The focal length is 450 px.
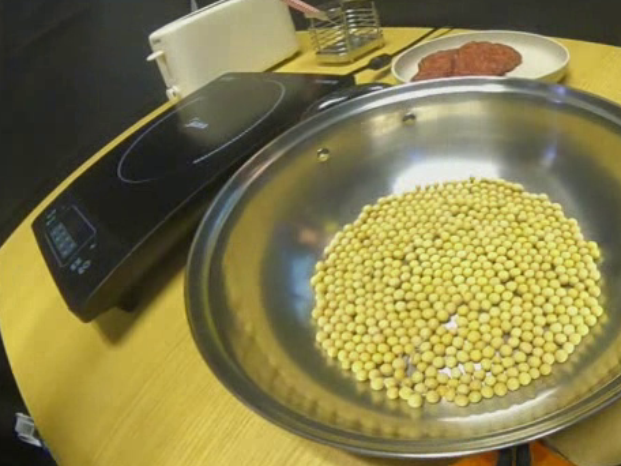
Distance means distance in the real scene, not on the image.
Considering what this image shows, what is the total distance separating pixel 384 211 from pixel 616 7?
50.2 centimetres

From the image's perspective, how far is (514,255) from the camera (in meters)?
0.216

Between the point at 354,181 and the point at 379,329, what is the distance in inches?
4.59

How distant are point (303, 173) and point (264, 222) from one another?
0.044 metres

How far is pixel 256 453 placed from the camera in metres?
0.208

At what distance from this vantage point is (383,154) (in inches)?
11.35

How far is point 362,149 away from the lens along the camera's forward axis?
288mm

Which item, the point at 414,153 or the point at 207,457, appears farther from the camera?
the point at 414,153

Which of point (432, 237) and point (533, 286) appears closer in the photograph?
point (533, 286)

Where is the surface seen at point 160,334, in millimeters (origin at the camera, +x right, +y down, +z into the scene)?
(-116, 75, 300)

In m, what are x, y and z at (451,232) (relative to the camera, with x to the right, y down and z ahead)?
(0.081, -0.001, 0.244)

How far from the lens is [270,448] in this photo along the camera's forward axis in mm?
208

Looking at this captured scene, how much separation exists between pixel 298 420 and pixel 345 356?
7.4cm

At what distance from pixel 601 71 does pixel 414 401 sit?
466mm

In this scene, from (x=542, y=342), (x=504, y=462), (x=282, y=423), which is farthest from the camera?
(x=542, y=342)

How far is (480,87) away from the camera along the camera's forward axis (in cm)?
26.0

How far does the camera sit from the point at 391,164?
0.288m

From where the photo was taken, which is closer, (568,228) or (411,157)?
(568,228)

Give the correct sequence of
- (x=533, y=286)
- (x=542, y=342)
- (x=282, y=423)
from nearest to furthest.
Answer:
(x=282, y=423) → (x=542, y=342) → (x=533, y=286)

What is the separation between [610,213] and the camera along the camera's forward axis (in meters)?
0.192

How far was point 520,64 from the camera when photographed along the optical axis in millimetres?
437

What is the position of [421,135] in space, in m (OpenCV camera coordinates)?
(0.071, -0.074, 0.282)

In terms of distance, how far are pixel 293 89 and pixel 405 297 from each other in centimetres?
29.7
